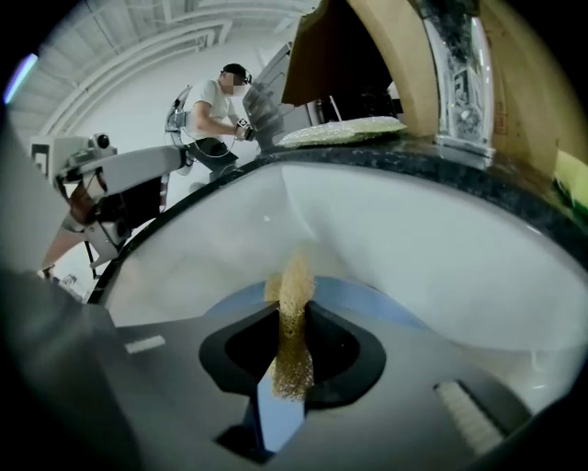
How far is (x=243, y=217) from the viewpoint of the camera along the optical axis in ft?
0.651

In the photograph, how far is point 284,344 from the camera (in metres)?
0.085

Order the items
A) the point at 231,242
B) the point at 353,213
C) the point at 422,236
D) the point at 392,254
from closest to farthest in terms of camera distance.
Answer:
1. the point at 422,236
2. the point at 392,254
3. the point at 353,213
4. the point at 231,242

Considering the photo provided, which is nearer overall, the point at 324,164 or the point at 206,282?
the point at 324,164

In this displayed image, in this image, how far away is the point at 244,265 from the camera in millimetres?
189

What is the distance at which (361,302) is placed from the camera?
0.434ft

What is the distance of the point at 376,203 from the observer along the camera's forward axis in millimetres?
102

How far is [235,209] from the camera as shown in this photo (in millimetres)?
194

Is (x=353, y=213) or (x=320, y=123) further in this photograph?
(x=320, y=123)

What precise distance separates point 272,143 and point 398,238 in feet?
2.366

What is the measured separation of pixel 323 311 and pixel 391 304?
0.094 meters

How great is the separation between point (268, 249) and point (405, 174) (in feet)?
0.592

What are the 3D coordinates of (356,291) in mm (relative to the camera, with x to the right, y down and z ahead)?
(67, 65, 140)

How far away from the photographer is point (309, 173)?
16.0 cm

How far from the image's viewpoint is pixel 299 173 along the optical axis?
0.175 m

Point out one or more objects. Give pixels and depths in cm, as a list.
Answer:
- sponge (295,322): 8.9 cm
- blue plate (373,301): 12.7 cm

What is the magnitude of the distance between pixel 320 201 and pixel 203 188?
6.33 inches

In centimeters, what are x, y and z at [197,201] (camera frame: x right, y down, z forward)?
(-14.0, -4.4, 17.2)
